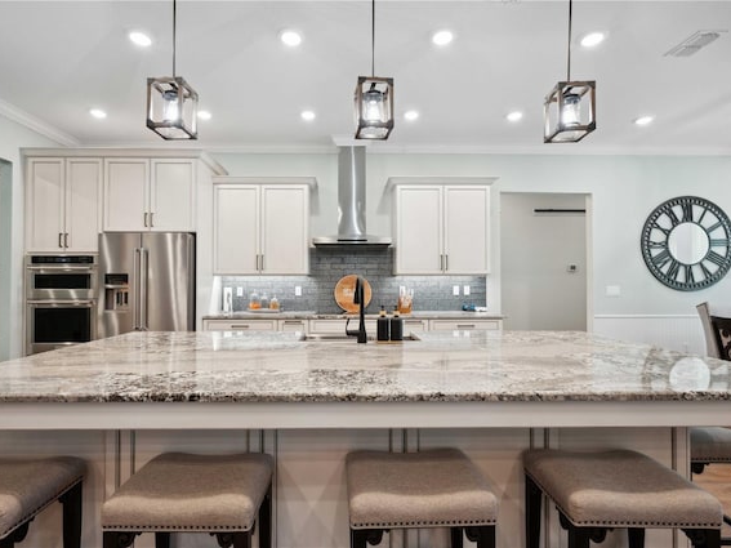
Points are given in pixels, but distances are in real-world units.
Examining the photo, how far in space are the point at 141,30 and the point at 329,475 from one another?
285cm

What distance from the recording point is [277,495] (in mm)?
1563

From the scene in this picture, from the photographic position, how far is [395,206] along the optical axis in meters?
4.82

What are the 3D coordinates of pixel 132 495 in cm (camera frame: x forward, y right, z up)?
(115, -62, -59)

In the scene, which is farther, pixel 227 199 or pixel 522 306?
pixel 522 306

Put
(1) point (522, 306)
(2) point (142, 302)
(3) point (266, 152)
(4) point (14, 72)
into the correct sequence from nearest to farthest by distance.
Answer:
(4) point (14, 72) < (2) point (142, 302) < (3) point (266, 152) < (1) point (522, 306)

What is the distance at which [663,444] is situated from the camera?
162 centimetres

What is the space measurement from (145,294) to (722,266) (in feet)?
21.3

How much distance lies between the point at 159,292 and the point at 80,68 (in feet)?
6.31

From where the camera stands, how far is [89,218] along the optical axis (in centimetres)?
418

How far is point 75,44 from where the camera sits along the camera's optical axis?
114 inches

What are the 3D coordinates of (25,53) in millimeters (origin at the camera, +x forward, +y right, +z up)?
(2987, -2378, 1540)

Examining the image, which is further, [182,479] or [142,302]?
[142,302]

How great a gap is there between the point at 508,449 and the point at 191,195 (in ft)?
12.2

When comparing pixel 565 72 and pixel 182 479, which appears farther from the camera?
pixel 565 72

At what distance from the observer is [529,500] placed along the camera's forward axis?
1.54m

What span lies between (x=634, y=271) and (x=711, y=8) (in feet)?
11.1

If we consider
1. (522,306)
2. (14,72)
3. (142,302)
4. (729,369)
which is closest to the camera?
(729,369)

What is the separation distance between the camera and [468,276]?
5.19 meters

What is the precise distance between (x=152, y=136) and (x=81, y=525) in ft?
13.9

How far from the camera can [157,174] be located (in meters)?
4.22

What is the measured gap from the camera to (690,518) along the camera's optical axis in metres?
1.20

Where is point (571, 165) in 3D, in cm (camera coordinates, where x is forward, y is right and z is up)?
(539, 245, 129)
